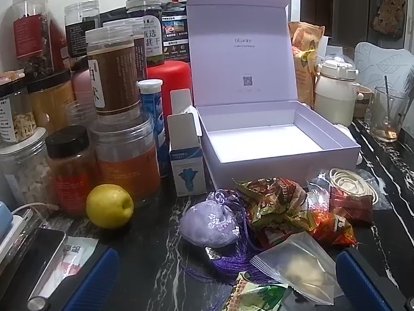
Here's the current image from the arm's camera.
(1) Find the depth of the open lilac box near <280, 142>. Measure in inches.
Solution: about 19.2 in
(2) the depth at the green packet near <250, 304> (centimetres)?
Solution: about 20.4 cm
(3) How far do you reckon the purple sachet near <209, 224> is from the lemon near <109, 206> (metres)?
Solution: about 0.115 m
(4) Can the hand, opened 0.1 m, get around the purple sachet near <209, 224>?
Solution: yep
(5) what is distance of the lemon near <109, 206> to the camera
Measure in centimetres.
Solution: about 27.5 cm
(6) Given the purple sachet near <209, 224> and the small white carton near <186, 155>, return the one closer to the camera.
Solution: the purple sachet
